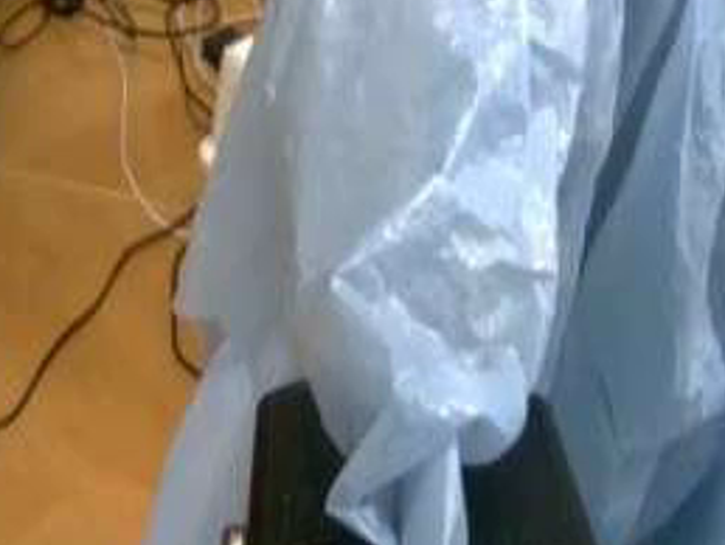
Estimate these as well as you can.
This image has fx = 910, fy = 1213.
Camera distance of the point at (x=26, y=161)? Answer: 134.9 cm
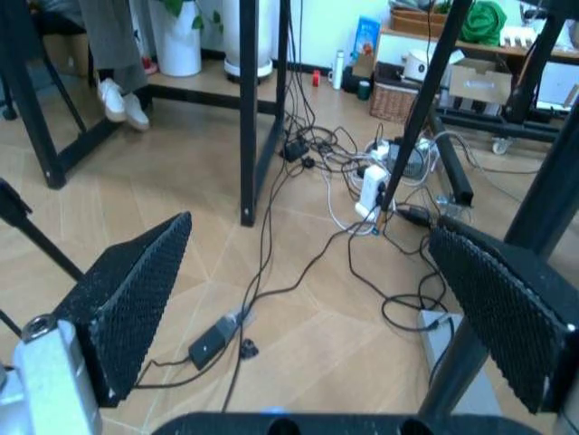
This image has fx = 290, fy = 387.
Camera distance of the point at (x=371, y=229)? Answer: 126.8 cm
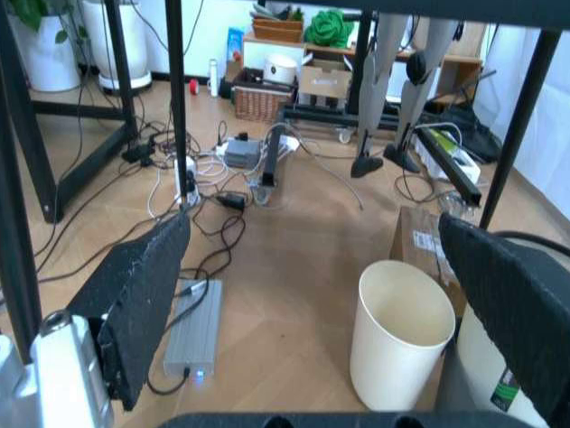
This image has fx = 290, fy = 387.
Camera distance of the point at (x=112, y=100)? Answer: 229.3 cm
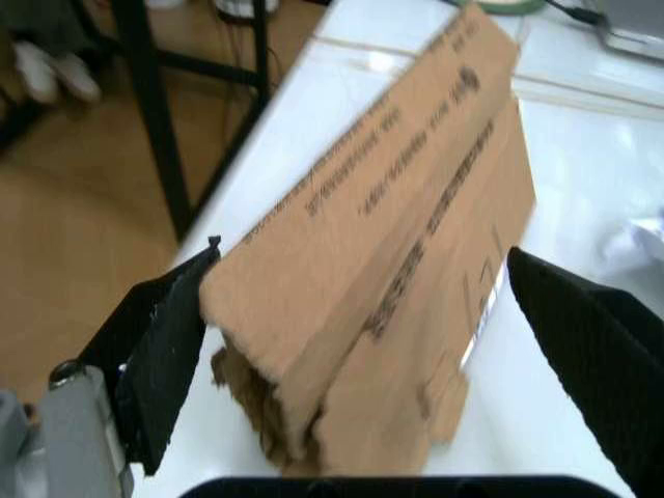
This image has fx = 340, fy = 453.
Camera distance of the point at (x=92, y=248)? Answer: 112.9 cm
